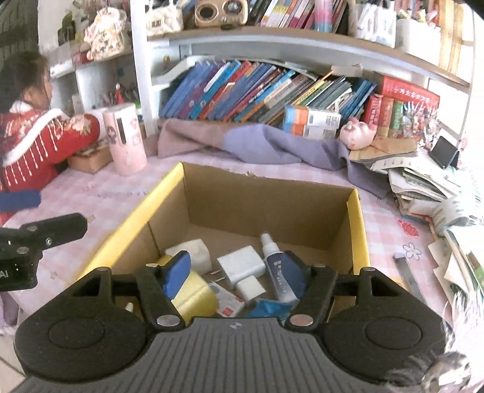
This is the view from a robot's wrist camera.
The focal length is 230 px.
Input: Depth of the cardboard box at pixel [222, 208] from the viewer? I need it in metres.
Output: 0.331m
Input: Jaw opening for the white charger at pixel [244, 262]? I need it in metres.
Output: 0.051m
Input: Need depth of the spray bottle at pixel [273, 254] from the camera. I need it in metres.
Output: 0.283m
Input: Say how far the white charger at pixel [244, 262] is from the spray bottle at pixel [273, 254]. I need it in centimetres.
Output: 3.8cm
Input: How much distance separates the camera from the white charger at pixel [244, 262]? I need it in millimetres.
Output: 281mm
